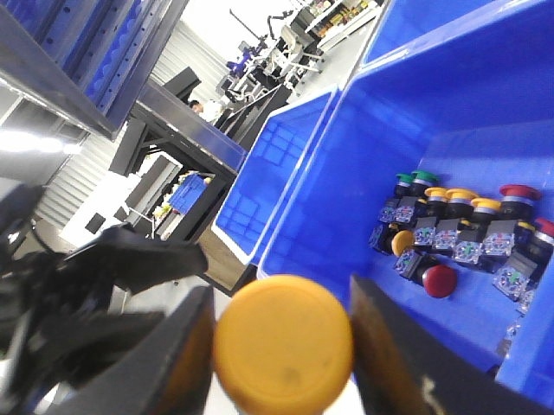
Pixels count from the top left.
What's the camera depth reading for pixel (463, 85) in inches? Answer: 19.2
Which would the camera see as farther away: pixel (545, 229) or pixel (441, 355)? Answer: pixel (545, 229)
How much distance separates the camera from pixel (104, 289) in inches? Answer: 11.6
